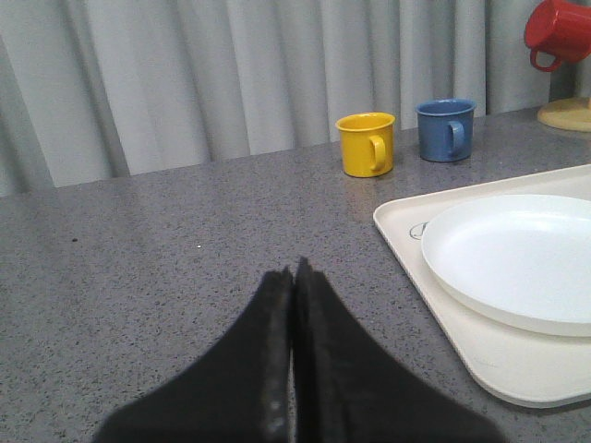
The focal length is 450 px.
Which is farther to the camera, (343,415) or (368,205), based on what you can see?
(368,205)

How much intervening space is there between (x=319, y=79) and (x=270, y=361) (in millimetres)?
696

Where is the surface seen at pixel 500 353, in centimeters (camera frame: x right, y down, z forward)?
(13.3, 9.8, 29.6)

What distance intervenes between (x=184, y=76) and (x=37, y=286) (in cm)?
37.5

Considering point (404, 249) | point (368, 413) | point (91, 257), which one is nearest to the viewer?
point (368, 413)

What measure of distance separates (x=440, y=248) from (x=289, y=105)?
409 millimetres

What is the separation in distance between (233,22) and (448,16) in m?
0.339

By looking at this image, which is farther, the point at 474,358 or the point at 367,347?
the point at 474,358

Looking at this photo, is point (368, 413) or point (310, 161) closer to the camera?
point (368, 413)

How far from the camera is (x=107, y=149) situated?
0.736 m

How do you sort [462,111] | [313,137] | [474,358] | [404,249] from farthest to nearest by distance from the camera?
[313,137], [462,111], [404,249], [474,358]

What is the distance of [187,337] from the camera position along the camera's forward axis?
0.353 meters

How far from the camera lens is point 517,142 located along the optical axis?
64.0 centimetres

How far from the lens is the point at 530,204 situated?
43.9 centimetres

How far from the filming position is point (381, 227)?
44.5cm

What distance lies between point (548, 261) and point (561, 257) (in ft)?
0.043

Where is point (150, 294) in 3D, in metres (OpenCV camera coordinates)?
(-0.132, 0.085, 0.414)

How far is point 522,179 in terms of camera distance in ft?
1.653

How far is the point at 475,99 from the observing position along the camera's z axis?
2.496 feet

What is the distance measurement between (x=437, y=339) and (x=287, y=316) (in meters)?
0.251

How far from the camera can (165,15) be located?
65.9cm

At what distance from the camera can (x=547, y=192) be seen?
48.7cm

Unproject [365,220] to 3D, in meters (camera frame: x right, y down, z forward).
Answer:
(0.075, 0.021, 0.490)
